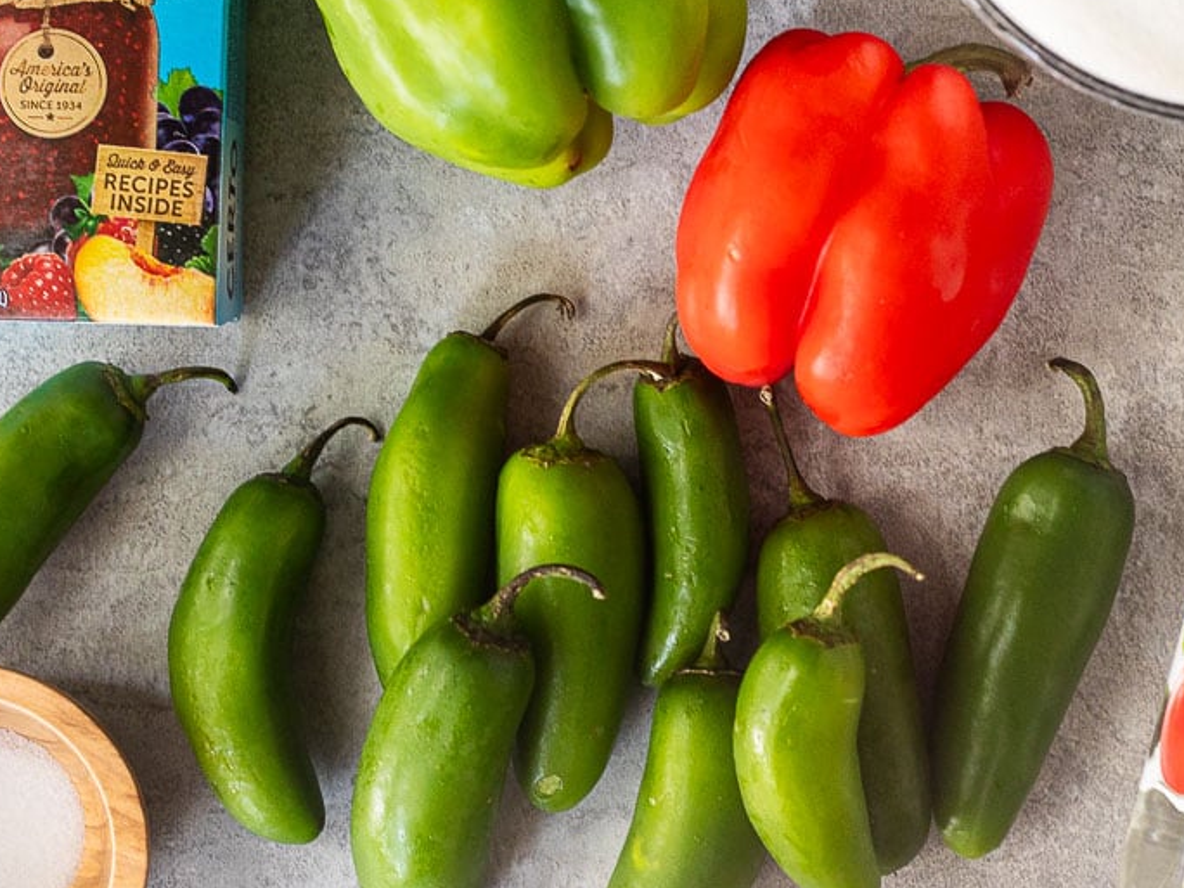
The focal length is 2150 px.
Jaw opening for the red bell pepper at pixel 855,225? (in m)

approximately 0.078 m

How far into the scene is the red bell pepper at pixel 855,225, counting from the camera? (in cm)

approximately 45.4 cm

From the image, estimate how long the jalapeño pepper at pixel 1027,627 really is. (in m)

approximately 0.112 m

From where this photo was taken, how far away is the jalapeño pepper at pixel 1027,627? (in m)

approximately 0.484 m

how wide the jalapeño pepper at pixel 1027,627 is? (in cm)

approximately 3.2 cm

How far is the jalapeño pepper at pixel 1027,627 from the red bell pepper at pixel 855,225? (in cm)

approximately 10.2 cm

